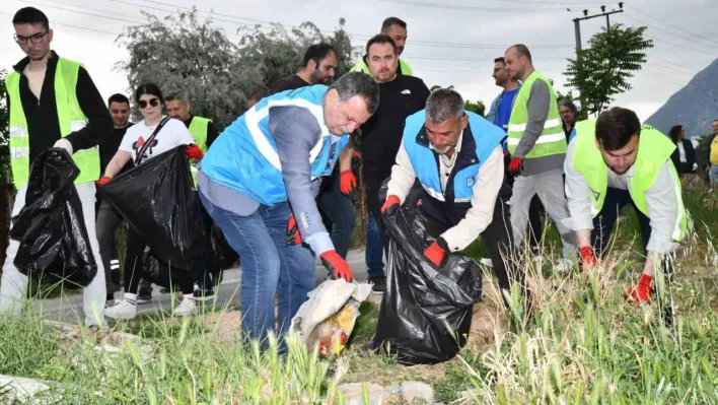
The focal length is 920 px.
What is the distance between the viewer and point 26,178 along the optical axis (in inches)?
206

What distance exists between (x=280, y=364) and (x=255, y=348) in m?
0.20

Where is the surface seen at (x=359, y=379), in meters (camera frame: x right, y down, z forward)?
(0.00, 0.85, 4.45)

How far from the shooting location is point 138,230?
5.99m

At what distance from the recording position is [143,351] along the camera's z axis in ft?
11.4

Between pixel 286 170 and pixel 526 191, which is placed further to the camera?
pixel 526 191

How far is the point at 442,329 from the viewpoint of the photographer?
15.4 ft

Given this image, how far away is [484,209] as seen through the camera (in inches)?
188

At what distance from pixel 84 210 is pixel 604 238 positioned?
10.6 feet

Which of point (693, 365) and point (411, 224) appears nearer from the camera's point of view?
point (693, 365)

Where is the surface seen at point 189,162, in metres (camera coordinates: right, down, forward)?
(-1.12, -0.26, 6.08)

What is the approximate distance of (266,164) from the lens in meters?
4.29

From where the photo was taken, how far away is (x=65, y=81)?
521cm

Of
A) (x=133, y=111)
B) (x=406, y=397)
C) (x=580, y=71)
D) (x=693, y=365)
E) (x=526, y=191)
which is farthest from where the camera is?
(x=133, y=111)

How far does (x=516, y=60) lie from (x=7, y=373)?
4.86m

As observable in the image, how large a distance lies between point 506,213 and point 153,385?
267 centimetres

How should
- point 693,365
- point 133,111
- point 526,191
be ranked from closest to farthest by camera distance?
point 693,365 < point 526,191 < point 133,111

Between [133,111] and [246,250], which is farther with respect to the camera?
[133,111]

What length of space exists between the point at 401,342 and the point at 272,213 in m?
0.95

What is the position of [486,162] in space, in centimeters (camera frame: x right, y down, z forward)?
(66, -21, 477)

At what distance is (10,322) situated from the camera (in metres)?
4.26

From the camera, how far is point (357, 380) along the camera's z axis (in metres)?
4.42

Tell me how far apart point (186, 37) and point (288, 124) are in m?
34.4
